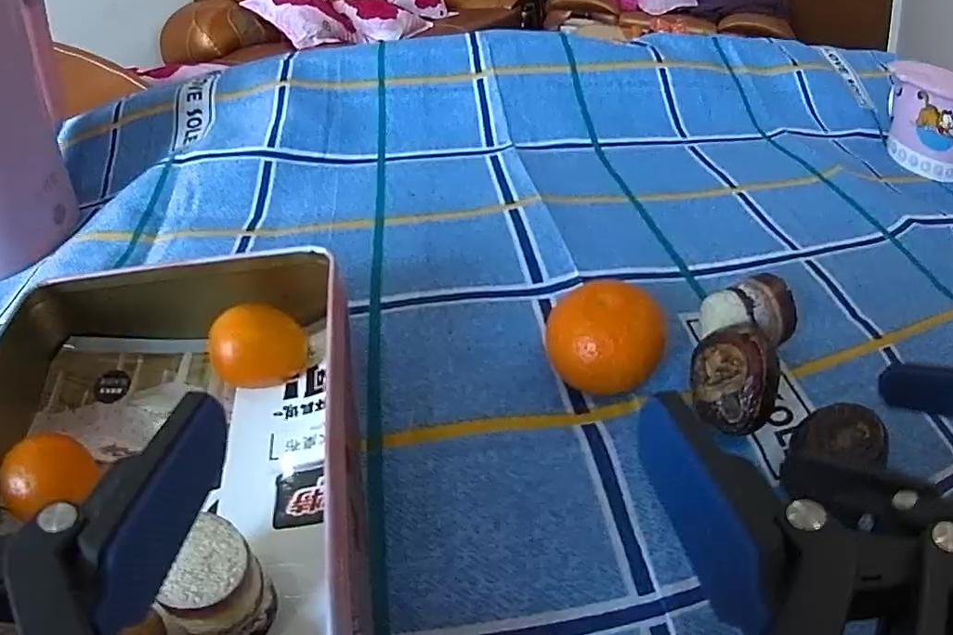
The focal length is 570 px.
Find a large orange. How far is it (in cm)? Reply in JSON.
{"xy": [607, 331], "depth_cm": 19.4}
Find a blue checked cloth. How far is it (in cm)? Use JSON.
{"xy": [468, 176], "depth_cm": 36.8}
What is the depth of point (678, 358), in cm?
21.5
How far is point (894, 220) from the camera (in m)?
0.271
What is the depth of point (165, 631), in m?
0.121
